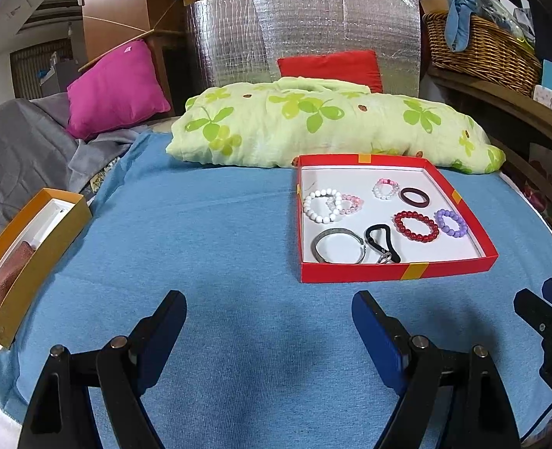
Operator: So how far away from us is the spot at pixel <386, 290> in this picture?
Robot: about 226 mm
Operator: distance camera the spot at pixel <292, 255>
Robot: about 282 mm
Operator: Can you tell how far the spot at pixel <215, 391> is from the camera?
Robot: about 165 mm
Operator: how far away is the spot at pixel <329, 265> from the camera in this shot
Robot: about 225 mm
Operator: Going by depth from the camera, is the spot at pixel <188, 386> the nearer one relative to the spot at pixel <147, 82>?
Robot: yep
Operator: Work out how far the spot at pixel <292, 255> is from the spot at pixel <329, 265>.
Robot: about 66 mm
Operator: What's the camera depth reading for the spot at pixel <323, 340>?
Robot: about 196 mm
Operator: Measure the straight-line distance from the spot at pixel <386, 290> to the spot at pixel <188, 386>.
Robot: about 220 mm
